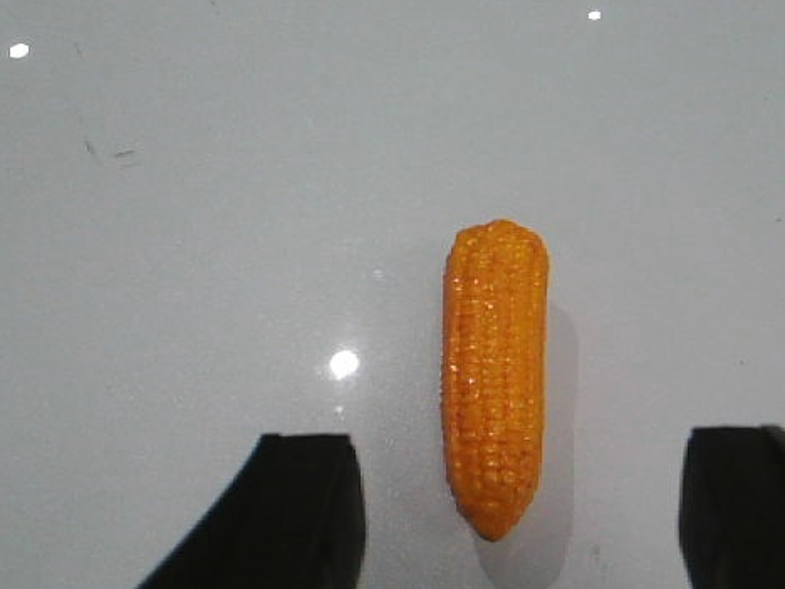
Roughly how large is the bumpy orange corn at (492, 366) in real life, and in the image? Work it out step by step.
Physical size: about 13.1 cm
Edge pixels: (488, 537), (497, 220)
Size in pixels = sqrt((497 - 488)^2 + (537 - 220)^2) = 317 px
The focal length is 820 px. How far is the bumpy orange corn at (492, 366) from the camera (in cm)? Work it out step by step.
Distance from the camera = focal length * physical size / size in pixels = 820 * 13.1 / 317 = 33.9 cm
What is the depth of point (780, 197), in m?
0.41
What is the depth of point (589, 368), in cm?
36.1
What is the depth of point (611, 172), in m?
0.43
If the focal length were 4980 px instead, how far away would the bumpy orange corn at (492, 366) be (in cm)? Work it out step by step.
Distance from the camera = focal length * physical size / size in pixels = 4980 * 13.1 / 317 = 205.8 cm
